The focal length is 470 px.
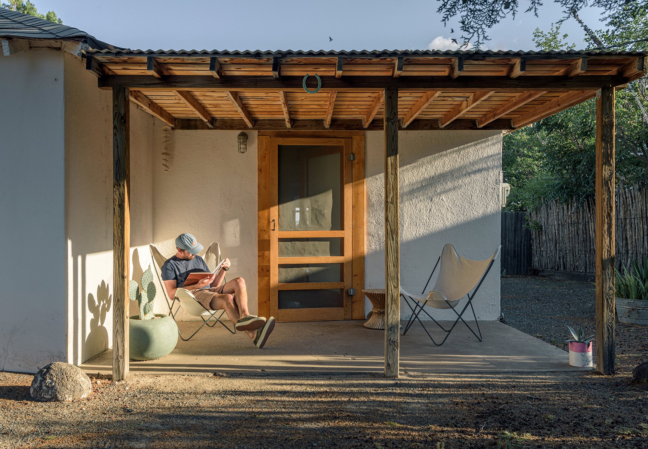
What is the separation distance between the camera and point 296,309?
5.61 metres

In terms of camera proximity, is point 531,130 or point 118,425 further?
point 531,130

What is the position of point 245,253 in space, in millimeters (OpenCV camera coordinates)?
(-939, 344, 5633)

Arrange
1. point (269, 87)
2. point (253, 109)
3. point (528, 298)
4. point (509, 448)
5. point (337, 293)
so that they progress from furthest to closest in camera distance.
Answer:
1. point (528, 298)
2. point (337, 293)
3. point (253, 109)
4. point (269, 87)
5. point (509, 448)

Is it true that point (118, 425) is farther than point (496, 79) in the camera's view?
No

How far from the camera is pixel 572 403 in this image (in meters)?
3.07

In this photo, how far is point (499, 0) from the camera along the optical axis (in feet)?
20.2

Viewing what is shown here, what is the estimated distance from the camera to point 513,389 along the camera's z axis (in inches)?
131

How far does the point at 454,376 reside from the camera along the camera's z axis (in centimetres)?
362

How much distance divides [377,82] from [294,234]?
248cm

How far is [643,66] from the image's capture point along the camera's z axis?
11.0 feet

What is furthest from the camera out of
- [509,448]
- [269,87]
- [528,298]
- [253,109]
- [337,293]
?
[528,298]

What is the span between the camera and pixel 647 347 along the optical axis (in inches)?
181

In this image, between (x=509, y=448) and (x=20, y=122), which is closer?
(x=509, y=448)

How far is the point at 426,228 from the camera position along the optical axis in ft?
19.0

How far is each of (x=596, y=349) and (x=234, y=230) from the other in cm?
388

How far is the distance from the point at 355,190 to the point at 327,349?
2.11m

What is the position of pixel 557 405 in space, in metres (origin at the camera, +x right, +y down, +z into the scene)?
(1.51, 1.17, 3.04)

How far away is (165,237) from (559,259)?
9033 millimetres

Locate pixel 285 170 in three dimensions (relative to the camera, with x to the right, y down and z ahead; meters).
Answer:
(-0.46, -0.66, 5.69)

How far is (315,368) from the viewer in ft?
12.5

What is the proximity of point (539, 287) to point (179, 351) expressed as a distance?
300 inches

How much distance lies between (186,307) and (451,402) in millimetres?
2598
